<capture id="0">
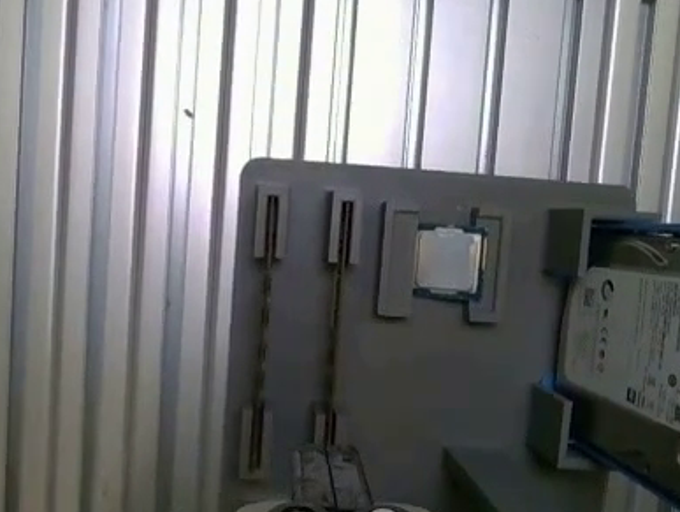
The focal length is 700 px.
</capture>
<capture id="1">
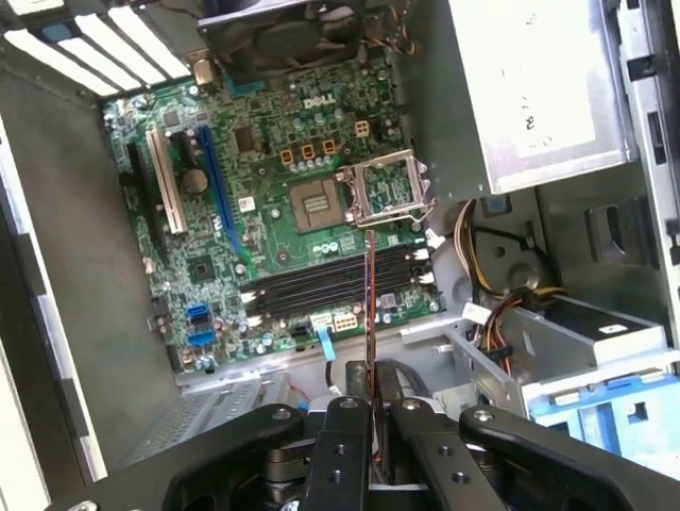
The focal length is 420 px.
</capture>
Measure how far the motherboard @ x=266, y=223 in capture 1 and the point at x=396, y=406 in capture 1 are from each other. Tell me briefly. About 26.8 cm, straight-line.
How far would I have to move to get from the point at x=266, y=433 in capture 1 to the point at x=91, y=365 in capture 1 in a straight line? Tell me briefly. approx 22.2 cm
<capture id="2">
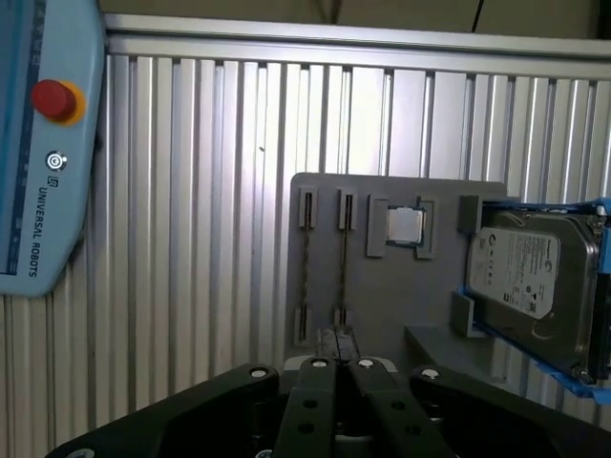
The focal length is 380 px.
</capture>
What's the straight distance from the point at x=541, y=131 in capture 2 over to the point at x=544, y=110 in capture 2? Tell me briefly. The distance is about 2.0 cm.
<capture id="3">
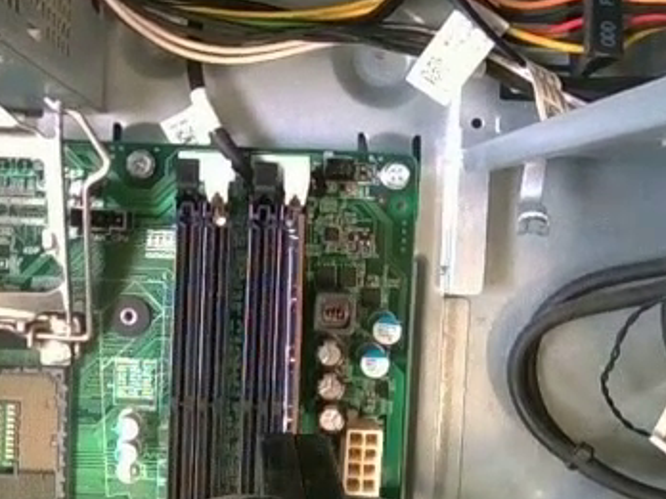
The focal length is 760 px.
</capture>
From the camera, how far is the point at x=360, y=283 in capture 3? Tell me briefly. I'd say 21.9 cm.
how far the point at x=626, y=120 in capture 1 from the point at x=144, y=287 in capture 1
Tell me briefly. Roughly 36.4 cm in a straight line.
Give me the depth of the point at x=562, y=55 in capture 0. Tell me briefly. 37.7 cm or so.
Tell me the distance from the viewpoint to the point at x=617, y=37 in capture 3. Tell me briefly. 19.5 cm from the camera.
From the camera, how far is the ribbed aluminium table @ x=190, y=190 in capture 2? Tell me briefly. It's 35.9 cm away.
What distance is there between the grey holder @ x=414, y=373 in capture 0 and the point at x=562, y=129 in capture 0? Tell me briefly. Roughly 15.0 cm.
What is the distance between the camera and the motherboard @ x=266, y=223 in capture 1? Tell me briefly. The motherboard @ x=266, y=223 in capture 1 sits about 36.4 cm away.
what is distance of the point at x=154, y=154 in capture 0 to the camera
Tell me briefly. Depth: 35.1 cm.
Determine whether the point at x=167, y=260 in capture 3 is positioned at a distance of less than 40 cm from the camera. Yes
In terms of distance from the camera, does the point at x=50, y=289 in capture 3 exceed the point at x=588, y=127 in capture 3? Yes
